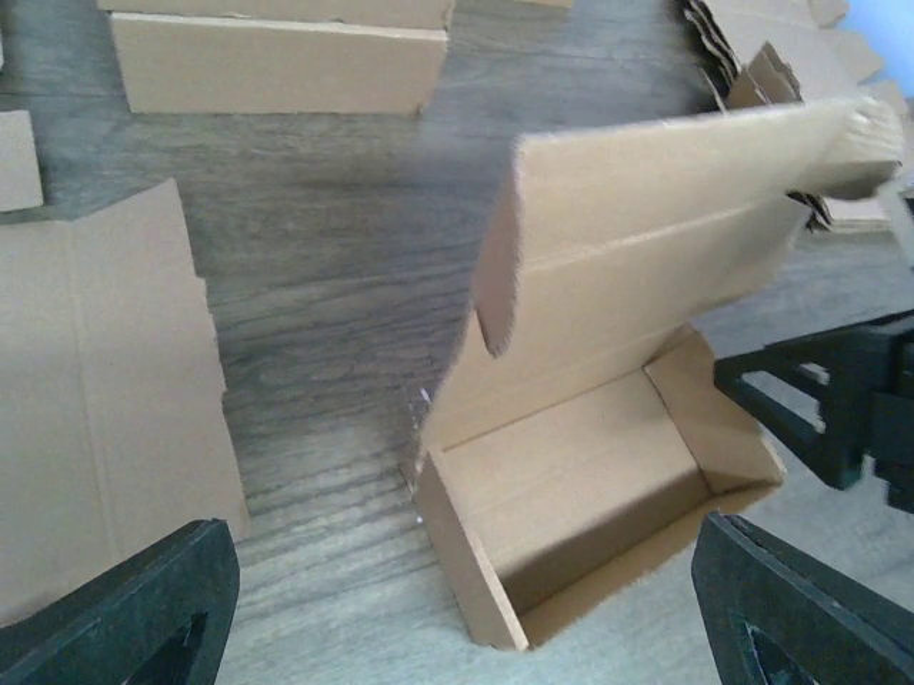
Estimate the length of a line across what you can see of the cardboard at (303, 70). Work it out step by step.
Actual span ≈ 18.0 cm
Opposite edges: (121, 62), (437, 77)
Apparent span = √((437 − 121)² + (77 − 62)²) = 316 px
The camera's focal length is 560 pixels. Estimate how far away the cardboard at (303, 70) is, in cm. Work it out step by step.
Distance from the camera = focal length × actual span / apparent span = 560 × 18.0 / 316 = 31.9 cm
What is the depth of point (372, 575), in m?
0.257
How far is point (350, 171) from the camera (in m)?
0.350
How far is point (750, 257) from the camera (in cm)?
25.8
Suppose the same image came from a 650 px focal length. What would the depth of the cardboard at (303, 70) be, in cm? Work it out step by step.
Distance from the camera = focal length × actual span / apparent span = 650 × 18.0 / 316 = 37.0 cm
